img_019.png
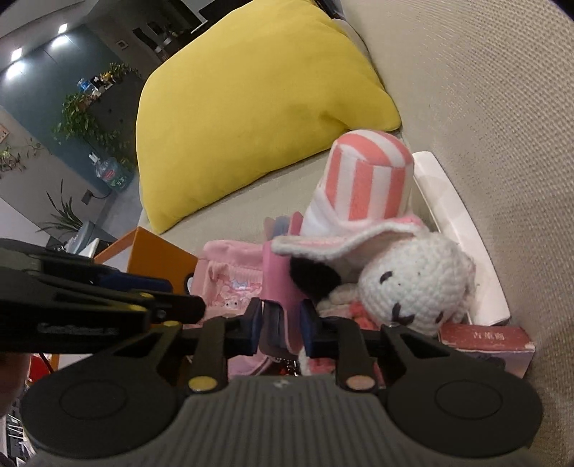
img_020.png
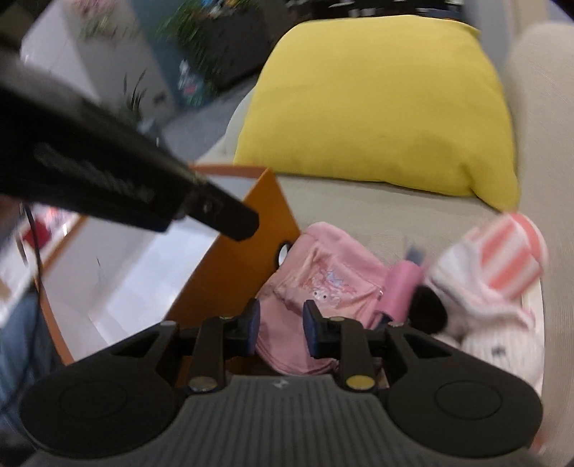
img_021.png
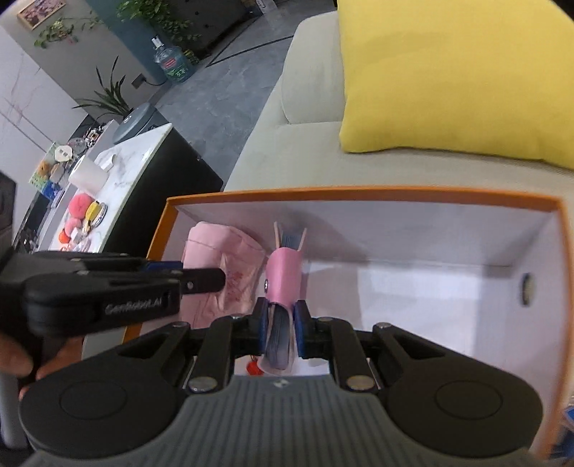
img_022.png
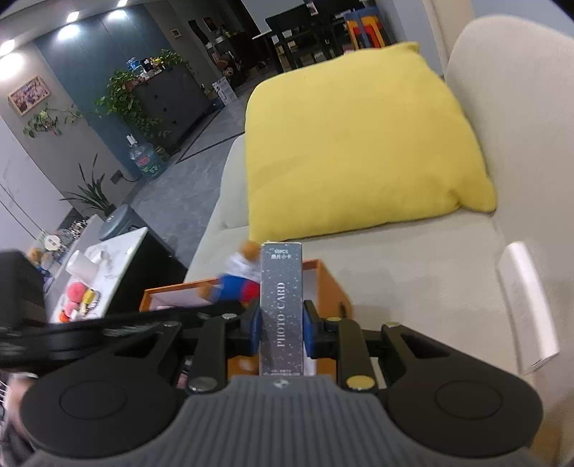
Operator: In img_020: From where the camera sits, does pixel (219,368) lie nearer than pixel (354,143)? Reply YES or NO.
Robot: YES
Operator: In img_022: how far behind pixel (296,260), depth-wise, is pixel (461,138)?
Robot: 6.8 inches
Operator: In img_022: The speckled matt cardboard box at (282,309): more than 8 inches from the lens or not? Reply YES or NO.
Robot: NO
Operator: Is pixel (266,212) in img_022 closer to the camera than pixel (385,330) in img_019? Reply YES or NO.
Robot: NO
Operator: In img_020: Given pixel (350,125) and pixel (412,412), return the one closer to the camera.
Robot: pixel (412,412)
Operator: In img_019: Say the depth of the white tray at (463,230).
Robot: 6.5 inches
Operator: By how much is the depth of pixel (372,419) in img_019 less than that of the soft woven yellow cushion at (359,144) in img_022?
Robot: 12.6 inches
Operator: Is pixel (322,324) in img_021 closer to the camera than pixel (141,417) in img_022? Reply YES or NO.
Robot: NO
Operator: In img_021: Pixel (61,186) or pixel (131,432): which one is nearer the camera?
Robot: pixel (131,432)
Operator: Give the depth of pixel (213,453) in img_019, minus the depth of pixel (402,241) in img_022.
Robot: -12.6 inches
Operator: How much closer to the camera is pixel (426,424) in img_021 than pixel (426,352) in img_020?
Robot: 1.3 inches
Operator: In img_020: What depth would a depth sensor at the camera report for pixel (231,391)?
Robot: 2.1 inches
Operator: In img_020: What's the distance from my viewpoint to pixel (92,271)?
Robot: 13.8 inches
